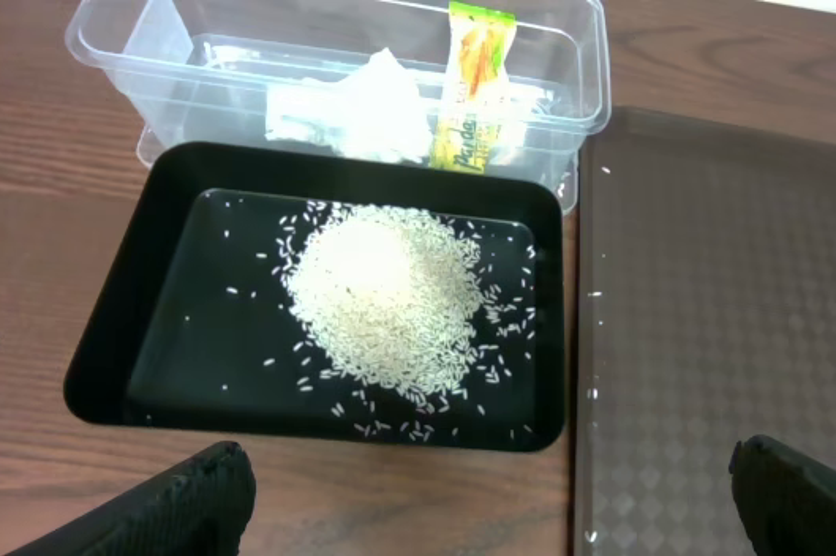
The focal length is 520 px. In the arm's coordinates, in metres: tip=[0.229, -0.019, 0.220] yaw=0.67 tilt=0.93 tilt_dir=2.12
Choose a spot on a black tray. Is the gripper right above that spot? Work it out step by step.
Black tray: pixel (180, 338)
Where the gripper would land: (423, 518)
Offset right in the image: about -0.160 m
Offset up in the image: about 0.101 m
Image right, in the arm's axes = (cos(yaw), sin(yaw)) = (cos(0.67), sin(0.67)) = (0.784, 0.621)
Image up, in the arm's axes = (-sin(yaw), cos(yaw)) = (-0.621, 0.784)
Move = offset right * image right + offset up * image up = -0.160 * (0.784, 0.621) + 0.101 * (-0.621, 0.784) = (-0.188, -0.020) m
Target = tip + move = (0.229, -0.019) + (-0.188, -0.020) = (0.041, -0.039) m
Length of the move = sqrt((-0.188)^2 + (-0.020)^2) = 0.189 m
Lined up (within 0.02 m)? 0.189 >= 0.02, so no
